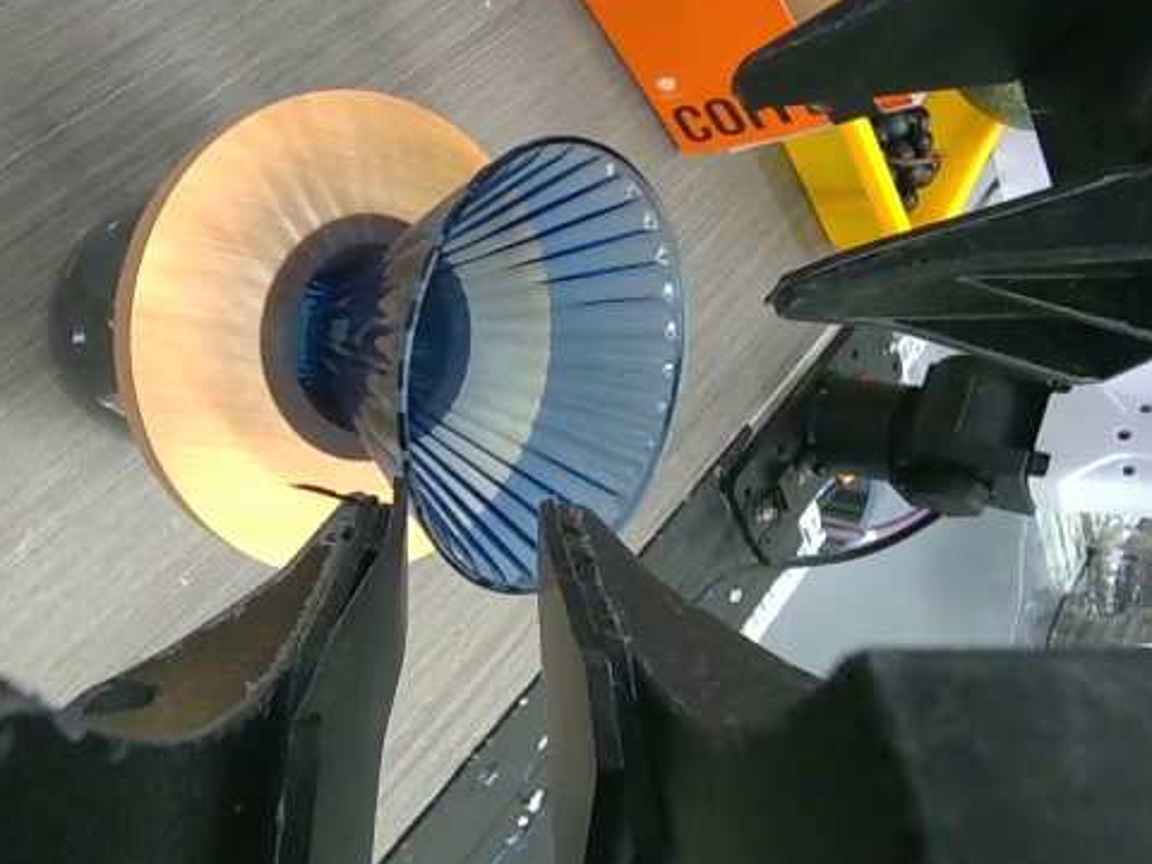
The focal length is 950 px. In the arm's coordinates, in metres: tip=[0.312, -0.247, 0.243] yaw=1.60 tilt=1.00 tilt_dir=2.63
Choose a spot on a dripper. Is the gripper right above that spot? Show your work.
Dripper: at (538, 361)
Going straight down, the gripper lands at: (242, 457)
Offset right in the picture ≈ 0.070 m
Offset up in the picture ≈ 0.021 m
Picture right, in the arm's axes = (cos(yaw), sin(yaw)) = (cos(1.60), sin(1.60)) = (-0.029, 1.000)
Picture up, in the arm's axes = (-sin(yaw), cos(yaw)) = (-1.000, -0.029)
Move = offset right * picture right + offset up * picture up = 0.070 * (-0.029, 1.000) + 0.021 * (-1.000, -0.029) = (-0.023, 0.069) m
Target = tip + move = (0.312, -0.247) + (-0.023, 0.069) = (0.289, -0.178) m
Length of the move = sqrt((-0.023)^2 + 0.069^2) = 0.073 m
Lined up (within 0.02 m)? 0.073 >= 0.02, so no
